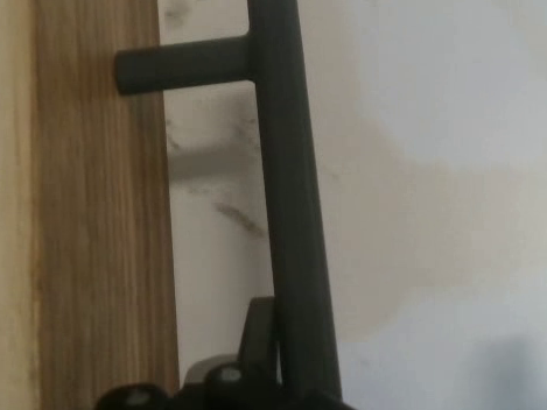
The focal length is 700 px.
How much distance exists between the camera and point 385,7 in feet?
0.903

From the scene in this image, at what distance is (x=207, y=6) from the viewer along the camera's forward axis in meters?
0.287

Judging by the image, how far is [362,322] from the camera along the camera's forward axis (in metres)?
0.248

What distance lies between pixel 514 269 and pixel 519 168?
37 millimetres

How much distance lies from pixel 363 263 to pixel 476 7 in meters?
0.109

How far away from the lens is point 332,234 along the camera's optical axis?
0.843ft

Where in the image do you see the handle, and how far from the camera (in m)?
(282,147), 0.186 m

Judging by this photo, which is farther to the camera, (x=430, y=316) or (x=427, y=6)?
(x=427, y=6)

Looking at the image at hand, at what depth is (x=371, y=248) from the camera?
254 mm

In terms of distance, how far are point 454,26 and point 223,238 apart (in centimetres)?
12.0

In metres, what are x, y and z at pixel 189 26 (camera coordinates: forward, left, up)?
(0.286, 0.034, 0.072)

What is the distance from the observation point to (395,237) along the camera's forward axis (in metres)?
0.253

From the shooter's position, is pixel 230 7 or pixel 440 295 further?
pixel 230 7

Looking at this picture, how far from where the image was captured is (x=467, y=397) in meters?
0.237

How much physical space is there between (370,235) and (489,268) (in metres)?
0.043

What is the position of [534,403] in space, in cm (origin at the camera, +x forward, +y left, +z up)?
(23.4, -8.7, -6.6)

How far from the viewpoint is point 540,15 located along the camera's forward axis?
0.870 feet
